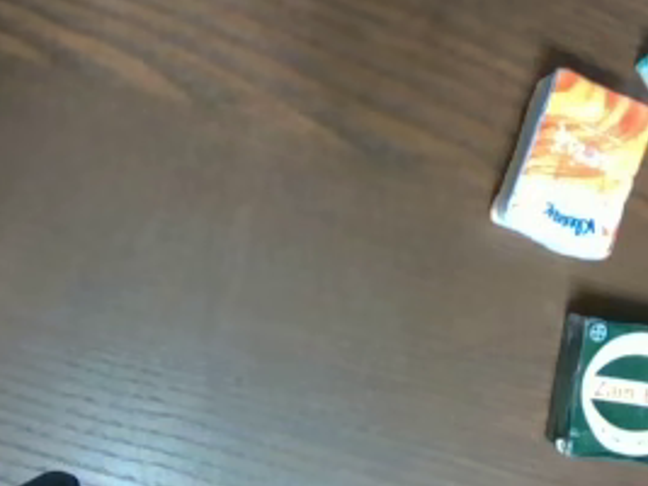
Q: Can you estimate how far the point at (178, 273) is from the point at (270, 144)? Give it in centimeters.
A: Straight line: 6.8 centimeters.
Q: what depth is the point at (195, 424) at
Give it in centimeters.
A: I'd estimate 35.4 centimeters.
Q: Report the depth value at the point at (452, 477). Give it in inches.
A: Looks like 14.1 inches.
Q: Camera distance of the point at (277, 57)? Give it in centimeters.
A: Around 35.9 centimeters.
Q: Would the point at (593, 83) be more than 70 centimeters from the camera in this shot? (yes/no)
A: no
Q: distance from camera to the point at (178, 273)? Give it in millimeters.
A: I'd estimate 355 millimeters.
